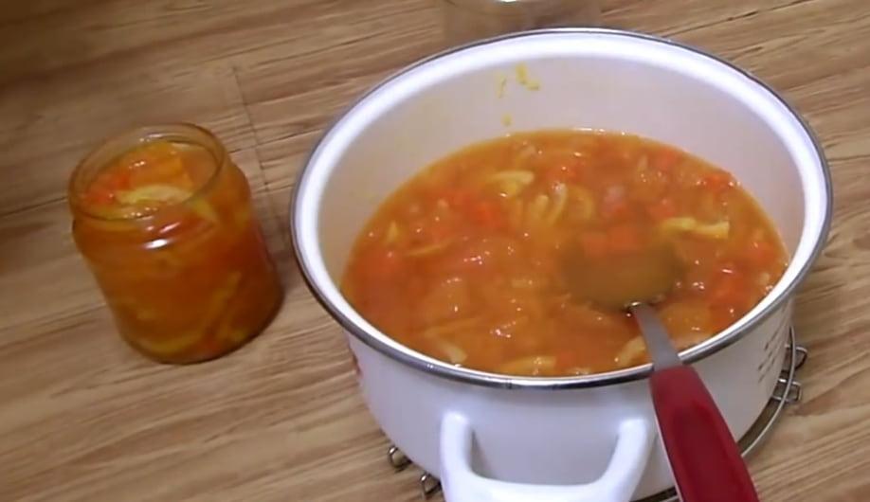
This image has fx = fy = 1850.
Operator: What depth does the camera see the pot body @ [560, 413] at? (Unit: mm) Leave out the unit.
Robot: 706
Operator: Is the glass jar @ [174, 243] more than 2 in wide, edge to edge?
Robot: Yes
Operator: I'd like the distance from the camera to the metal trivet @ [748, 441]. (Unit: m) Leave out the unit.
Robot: 0.799
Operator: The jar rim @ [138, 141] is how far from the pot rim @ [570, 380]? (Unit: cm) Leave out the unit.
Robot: 29.9
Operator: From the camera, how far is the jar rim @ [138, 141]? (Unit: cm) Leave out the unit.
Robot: 88.9
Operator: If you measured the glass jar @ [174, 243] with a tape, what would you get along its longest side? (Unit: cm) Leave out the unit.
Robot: 11.2
